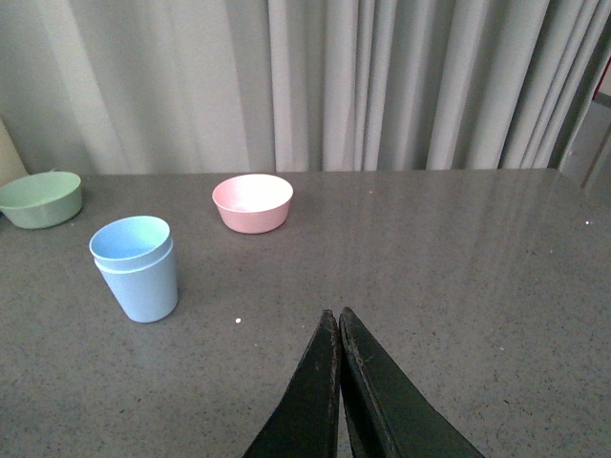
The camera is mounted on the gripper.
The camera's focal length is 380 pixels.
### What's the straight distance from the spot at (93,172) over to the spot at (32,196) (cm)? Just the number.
14.1

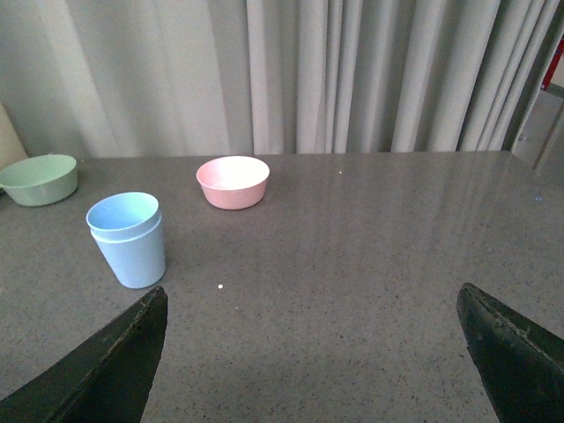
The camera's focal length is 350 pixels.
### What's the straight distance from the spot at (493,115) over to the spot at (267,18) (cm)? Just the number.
48.8

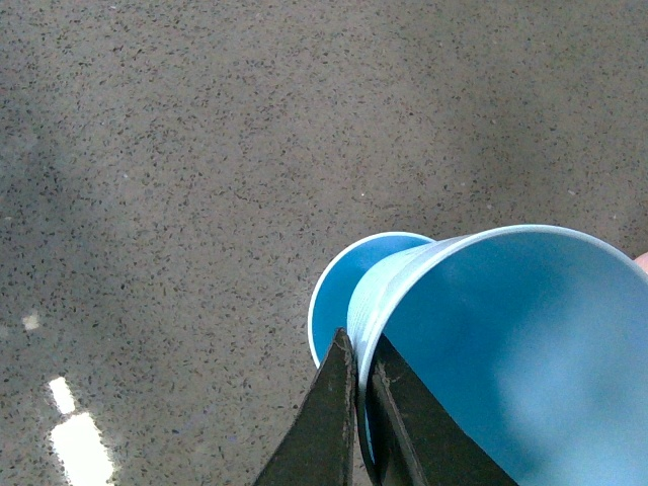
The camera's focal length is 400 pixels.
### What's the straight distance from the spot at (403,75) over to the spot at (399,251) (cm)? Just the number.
15.4

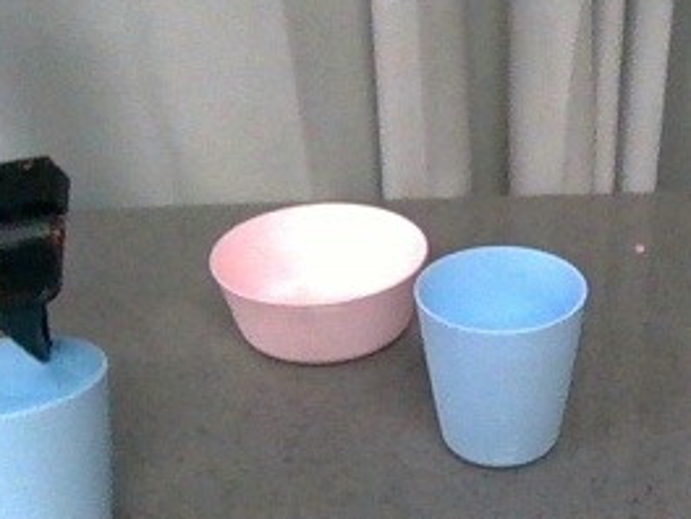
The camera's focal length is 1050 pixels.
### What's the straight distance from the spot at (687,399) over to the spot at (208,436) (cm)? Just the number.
24.2

